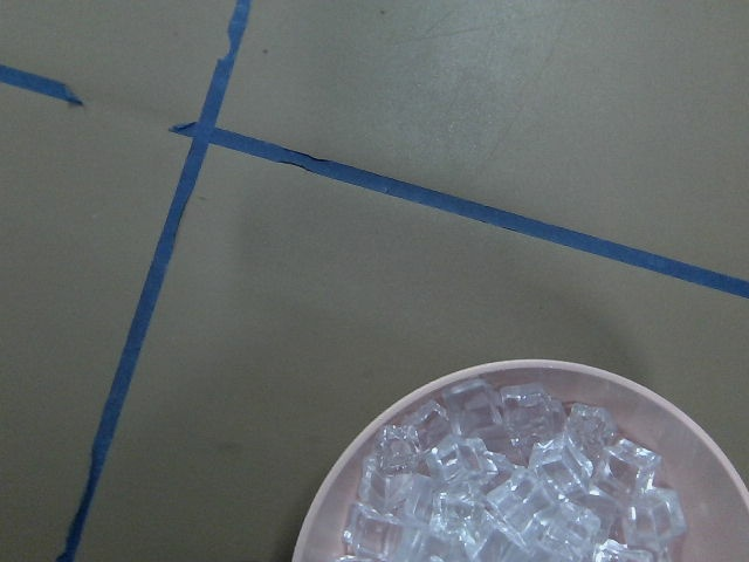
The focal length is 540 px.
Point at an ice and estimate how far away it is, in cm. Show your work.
Pixel: (653, 521)
Edge pixels: (623, 519), (684, 519)
Span in the image = 684 - 623 = 61 px
Real span: about 3.0 cm
Distance = focal length * real span / span in the image = 540 * 3.0 / 61 = 26.6 cm
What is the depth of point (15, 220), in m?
0.316
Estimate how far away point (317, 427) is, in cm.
31.5
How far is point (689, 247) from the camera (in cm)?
32.9
